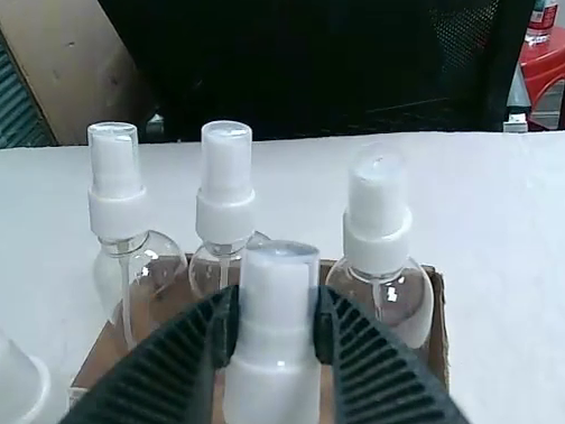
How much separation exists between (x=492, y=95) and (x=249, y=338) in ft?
1.614

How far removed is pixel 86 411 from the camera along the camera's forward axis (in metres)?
0.086

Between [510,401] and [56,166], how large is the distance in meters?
0.402

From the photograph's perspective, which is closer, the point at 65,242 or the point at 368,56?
the point at 65,242

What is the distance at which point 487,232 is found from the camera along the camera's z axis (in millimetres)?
349

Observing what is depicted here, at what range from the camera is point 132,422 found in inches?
3.33

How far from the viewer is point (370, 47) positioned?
500 millimetres

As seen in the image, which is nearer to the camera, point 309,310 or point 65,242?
point 309,310

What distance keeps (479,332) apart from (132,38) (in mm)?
460

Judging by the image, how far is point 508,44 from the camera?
484 millimetres

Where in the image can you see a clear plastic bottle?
[272,394]

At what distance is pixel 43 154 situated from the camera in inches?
18.82

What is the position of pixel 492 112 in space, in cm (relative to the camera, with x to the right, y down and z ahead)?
(22.6, -10.7, 55.0)

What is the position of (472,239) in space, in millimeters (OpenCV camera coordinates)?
(130, 19, 346)

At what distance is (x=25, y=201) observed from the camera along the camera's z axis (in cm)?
42.1

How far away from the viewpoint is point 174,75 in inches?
22.32

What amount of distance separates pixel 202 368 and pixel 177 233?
27.9 cm

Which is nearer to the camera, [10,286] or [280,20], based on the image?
[10,286]
